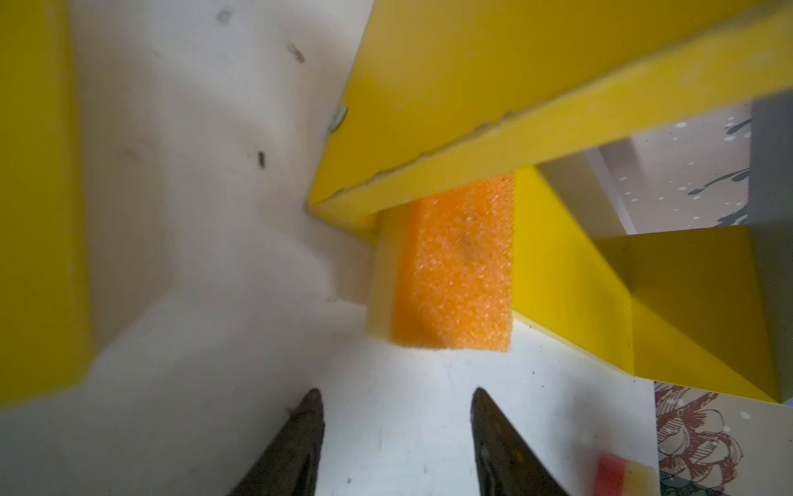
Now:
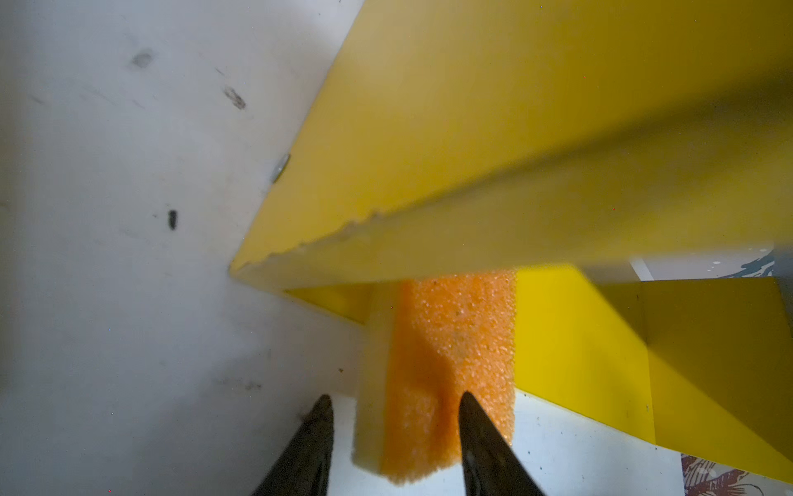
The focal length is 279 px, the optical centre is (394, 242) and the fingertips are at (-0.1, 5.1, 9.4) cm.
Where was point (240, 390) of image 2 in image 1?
[322, 302]
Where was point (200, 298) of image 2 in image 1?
[286, 227]
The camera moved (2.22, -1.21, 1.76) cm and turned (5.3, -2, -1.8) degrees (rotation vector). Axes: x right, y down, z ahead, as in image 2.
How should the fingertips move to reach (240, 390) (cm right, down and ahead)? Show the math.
In image 1: (322, 302)
Lens distortion: small
Corrected for the turn = (322, 302) rotated by (-5.3, 2, 1.8) degrees = (328, 327)
Disparity in x = 328 - 240 = 88 px
Pixels from centre = 328 - 394 = -66 px
Depth = (focal length × move right - pixels from centre × move ahead) / disparity = (279 × 2.22 - (-66) × 1.76) / 88 = (619.38 - (-116.16)) / 88 = 735.54 / 88 = 8.4 cm
Right of the camera ≈ -4.6 cm
Down from the camera ≈ 4.2 cm
From the fingertips = (right, down, depth) - fingertips = (-4.6, 4.2, 8.4) - (-0.1, 5.1, 9.4) = (-4.5, -0.9, -1.0) cm
Between the fingers? maybe
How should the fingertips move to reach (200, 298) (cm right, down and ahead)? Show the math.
In image 1: (286, 227)
Lens distortion: small
Corrected for the turn = (286, 227) rotated by (-5.3, 2, 1.8) degrees = (297, 250)
Disparity in x = 297 - 200 = 97 px
Pixels from centre = 297 - 394 = -97 px
Depth = (focal length × move right - pixels from centre × move ahead) / disparity = (279 × 2.22 - (-97) × 1.76) / 97 = (619.38 - (-170.72)) / 97 = 790.1 / 97 = 8.1 cm
Right of the camera = (x - centre x) × depth / focal length = (200 - 394) × 8.1 / 279 = -5.6 cm
Down from the camera = (y - centre y) × depth / focal length = (298 - 242) × 8.1 / 279 = 1.6 cm
From the fingertips = (right, down, depth) - fingertips = (-5.6, 1.6, 8.1) - (-0.1, 5.1, 9.4) = (-5.5, -3.5, -1.3) cm
Between the fingers? no
